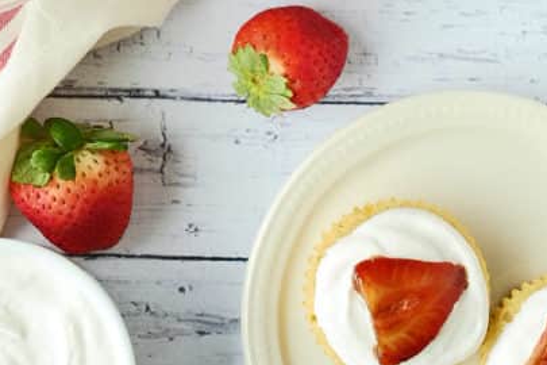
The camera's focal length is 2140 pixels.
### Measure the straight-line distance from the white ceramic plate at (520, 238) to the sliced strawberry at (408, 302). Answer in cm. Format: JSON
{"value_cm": 6.1}

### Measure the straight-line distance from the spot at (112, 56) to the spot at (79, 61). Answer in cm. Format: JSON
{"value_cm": 1.4}

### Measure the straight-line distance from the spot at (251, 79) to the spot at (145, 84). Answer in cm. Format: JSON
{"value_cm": 4.3}

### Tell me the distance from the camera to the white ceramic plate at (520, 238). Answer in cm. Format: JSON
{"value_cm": 74.6}

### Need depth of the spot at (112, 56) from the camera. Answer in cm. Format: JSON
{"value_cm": 75.2}

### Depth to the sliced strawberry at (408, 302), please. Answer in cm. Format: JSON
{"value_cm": 70.4}

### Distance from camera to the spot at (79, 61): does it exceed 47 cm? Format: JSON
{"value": true}

